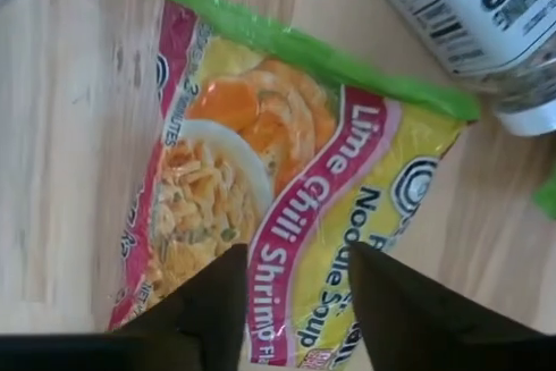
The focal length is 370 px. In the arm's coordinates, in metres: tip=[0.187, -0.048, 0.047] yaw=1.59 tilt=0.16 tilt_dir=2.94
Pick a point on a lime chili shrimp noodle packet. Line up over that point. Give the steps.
Lime chili shrimp noodle packet: at (279, 203)
Going straight down, the gripper lands at: (294, 231)
Error right in the picture ≈ -0.006 m
Error up in the picture ≈ 0.011 m
Picture right, in the arm's axes = (cos(yaw), sin(yaw)) = (cos(1.59), sin(1.59)) = (-0.019, 1.000)
Picture up, in the arm's axes = (-sin(yaw), cos(yaw)) = (-1.000, -0.019)
Move = error right * picture right + error up * picture up = -0.006 * (-0.019, 1.000) + 0.011 * (-1.000, -0.019) = (-0.011, -0.006) m
Goal = tip + move = (0.187, -0.048) + (-0.011, -0.006) = (0.176, -0.054) m
Distance to move = sqrt((-0.011)^2 + (-0.006)^2) = 0.013 m
Lined up already (within 0.02 m)? 0.013 < 0.02, so yes
